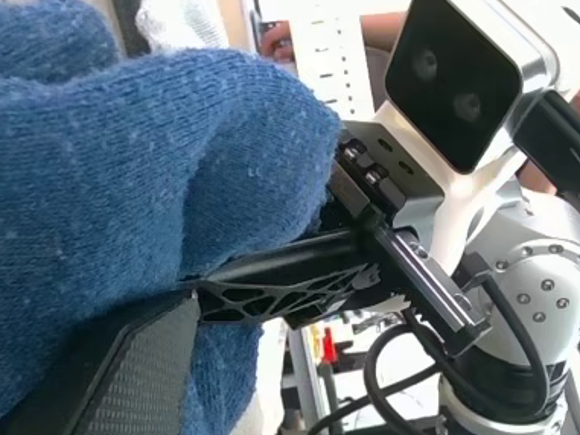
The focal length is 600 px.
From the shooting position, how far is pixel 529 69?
0.136 meters

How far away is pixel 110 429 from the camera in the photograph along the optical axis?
0.219 feet

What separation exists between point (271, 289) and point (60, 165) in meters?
0.079

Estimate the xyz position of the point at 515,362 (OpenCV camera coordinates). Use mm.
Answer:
(95, 61, 242)

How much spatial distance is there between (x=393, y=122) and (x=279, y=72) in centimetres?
9.0

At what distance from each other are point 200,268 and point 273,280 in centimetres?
3.1

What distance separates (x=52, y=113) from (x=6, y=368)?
3.6 cm

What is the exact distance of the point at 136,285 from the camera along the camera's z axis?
0.089 metres

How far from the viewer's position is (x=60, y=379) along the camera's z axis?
0.068 meters

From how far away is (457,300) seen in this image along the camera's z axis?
0.157 meters

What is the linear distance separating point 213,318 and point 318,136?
0.178 ft

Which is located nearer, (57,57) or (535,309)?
(57,57)

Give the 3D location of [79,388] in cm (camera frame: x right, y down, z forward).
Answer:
(-2.3, 1.9, 6.6)

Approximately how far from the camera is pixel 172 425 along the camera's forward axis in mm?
83

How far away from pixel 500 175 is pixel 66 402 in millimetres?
135

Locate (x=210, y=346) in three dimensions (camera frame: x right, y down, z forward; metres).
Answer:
(-0.018, 0.029, 0.137)

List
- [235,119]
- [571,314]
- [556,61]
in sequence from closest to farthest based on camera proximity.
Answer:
[235,119], [556,61], [571,314]

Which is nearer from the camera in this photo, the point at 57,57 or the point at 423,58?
the point at 57,57

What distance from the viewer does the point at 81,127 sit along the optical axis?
0.071m

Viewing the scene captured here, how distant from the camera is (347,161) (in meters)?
0.165

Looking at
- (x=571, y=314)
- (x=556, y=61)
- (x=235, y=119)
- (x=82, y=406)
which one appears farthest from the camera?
(x=571, y=314)

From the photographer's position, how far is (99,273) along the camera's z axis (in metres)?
0.081
